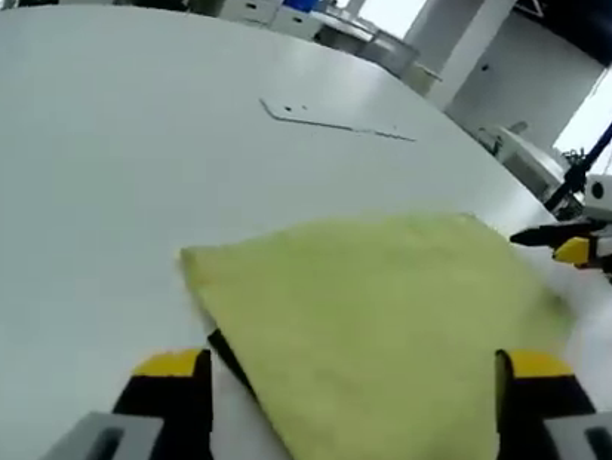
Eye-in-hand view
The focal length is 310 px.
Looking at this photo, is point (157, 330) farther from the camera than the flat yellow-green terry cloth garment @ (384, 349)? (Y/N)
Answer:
N
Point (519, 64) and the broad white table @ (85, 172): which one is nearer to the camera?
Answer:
the broad white table @ (85, 172)
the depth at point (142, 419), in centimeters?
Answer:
6.4 cm
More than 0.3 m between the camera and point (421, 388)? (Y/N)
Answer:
N
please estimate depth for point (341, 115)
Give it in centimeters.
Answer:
47.0 cm
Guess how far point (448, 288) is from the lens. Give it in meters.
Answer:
0.255 m
